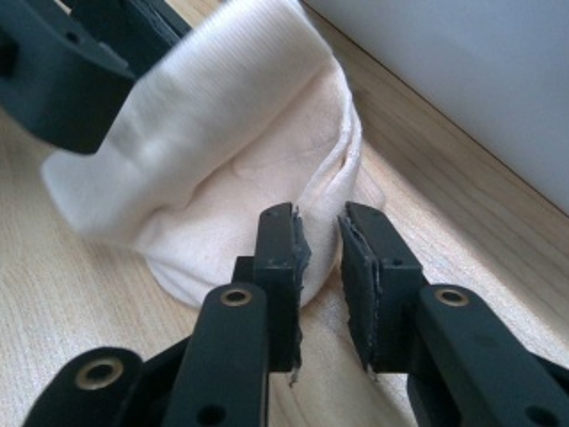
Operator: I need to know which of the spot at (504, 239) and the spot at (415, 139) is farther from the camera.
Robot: spot at (415, 139)
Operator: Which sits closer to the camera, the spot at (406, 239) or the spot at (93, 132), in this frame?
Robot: spot at (93, 132)
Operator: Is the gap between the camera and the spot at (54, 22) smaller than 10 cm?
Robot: Yes.
